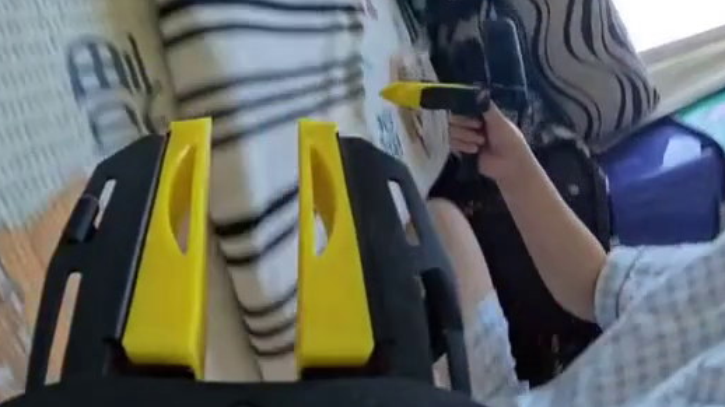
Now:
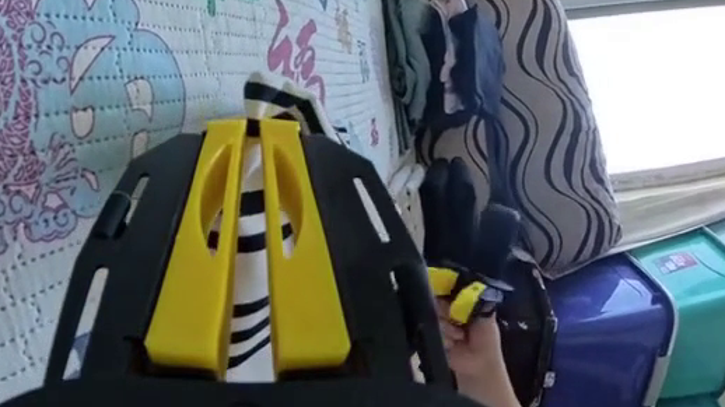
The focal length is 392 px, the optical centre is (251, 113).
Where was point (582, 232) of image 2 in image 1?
[618, 99]
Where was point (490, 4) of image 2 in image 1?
out of view
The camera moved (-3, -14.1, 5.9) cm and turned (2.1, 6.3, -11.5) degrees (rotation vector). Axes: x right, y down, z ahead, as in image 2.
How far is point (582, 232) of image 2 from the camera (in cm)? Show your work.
Match in image 1: (618, 99)
Lens distortion: too large to triangulate
Depth ≈ 81.7 cm
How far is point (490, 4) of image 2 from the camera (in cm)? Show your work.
Match in image 1: out of view, so can't triangulate
Depth ≈ 95.2 cm
